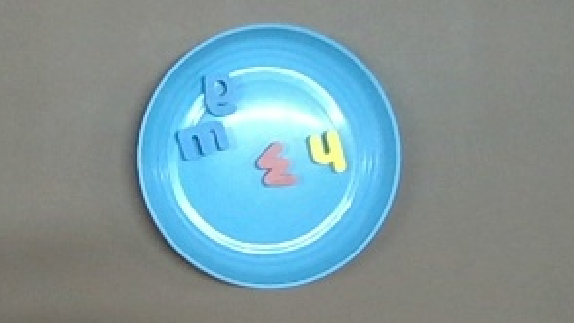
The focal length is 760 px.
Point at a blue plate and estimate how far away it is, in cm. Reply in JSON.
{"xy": [269, 149], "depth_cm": 58.3}
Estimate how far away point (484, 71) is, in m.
0.601
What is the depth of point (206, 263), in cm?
56.8
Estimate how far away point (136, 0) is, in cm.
58.5
